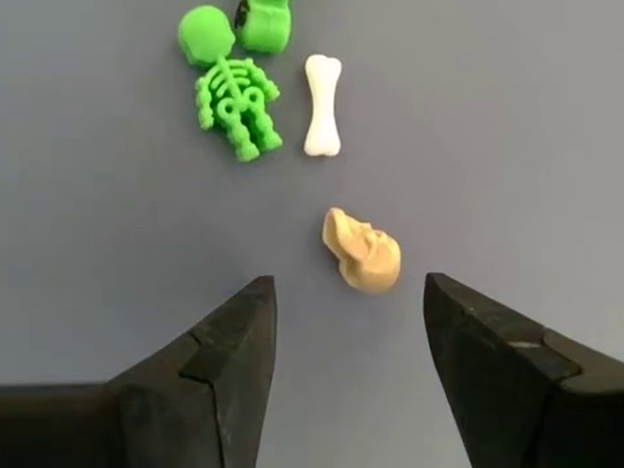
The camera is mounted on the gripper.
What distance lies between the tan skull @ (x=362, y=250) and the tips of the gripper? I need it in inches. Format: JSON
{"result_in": 0.5}
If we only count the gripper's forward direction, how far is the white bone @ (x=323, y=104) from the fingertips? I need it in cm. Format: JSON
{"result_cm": 1.7}
